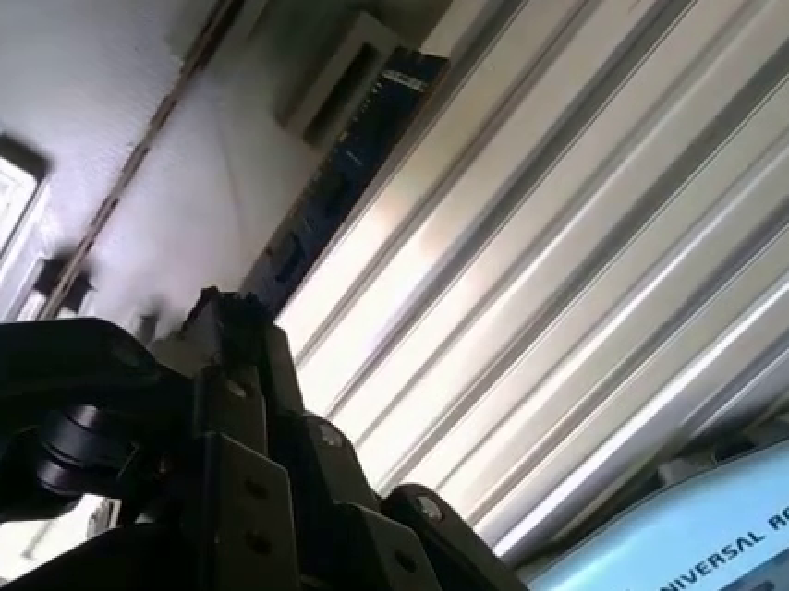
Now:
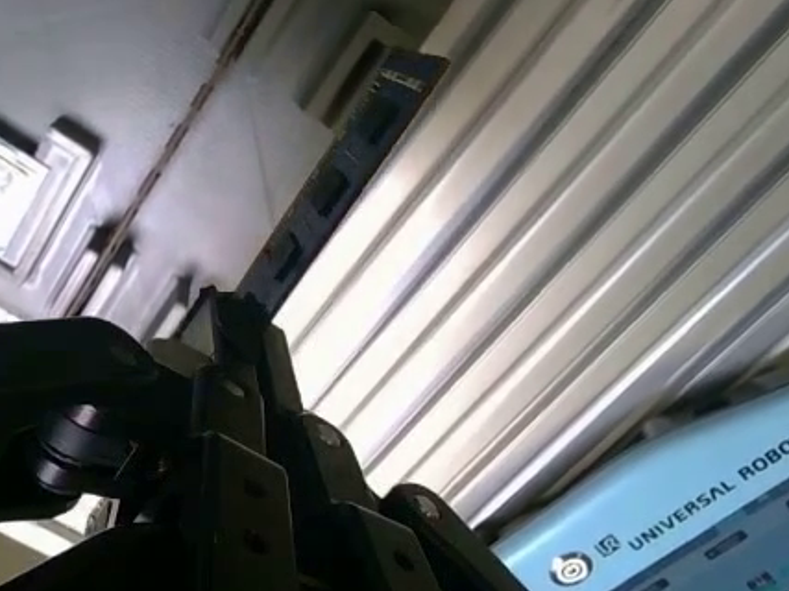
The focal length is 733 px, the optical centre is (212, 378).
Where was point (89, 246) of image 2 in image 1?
[37, 285]
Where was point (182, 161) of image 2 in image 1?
[142, 186]
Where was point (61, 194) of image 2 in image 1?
[3, 225]
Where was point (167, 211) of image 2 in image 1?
[127, 242]
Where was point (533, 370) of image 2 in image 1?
[539, 410]
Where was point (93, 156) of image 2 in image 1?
[38, 181]
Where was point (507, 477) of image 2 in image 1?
[510, 525]
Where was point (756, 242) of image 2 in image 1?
[785, 268]
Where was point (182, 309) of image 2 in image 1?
hidden
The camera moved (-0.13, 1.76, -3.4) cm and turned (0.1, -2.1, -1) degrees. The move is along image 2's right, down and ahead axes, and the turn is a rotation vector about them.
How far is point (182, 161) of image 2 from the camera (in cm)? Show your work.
Same point in image 1: (142, 186)
Lens distortion: small
With the camera's turn undone = (142, 186) rotated by (-0.1, 2.1, 1) degrees = (172, 187)
Parallax in y = 187 - 161 = 26 px
Pixels from centre = 187 - 378 = -191 px
Depth = (focal length × move down - pixels from centre × move ahead) / parallax = (733 × 1.76 - (-191) × (-3.4)) / 26 = (1290.08 - 649.4) / 26 = 640.68 / 26 = 24.6 cm
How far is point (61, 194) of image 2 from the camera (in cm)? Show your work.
Same point in image 1: (3, 225)
Lens distortion: small
With the camera's turn undone = (3, 225) rotated by (-0.1, 2.1, 1) degrees = (34, 224)
Parallax in y = 224 - 194 = 30 px
Pixels from centre = 224 - 378 = -154 px
Depth = (focal length × move down - pixels from centre × move ahead) / parallax = (733 × 1.76 - (-154) × (-3.4)) / 30 = (1290.08 - 523.6) / 30 = 766.48 / 30 = 25.5 cm
